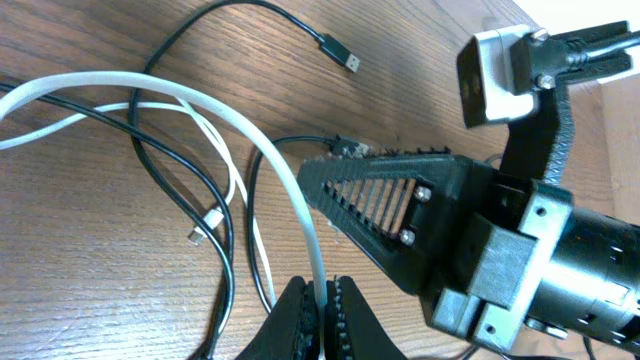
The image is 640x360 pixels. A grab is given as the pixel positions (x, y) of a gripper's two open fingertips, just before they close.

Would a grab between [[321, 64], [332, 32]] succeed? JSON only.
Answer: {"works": true}

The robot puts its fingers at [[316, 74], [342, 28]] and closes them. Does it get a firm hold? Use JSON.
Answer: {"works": true}

